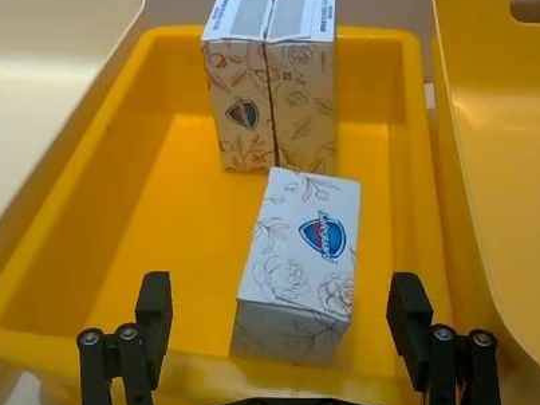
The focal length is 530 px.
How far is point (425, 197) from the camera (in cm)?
23.1
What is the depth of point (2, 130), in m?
0.408
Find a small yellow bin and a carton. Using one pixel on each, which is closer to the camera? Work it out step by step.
Small yellow bin: at (144, 200), depth ≈ 33.9 cm
Carton: at (295, 294), depth ≈ 16.2 cm
Depths: 16.2 < 33.9
Answer: carton
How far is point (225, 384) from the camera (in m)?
0.177
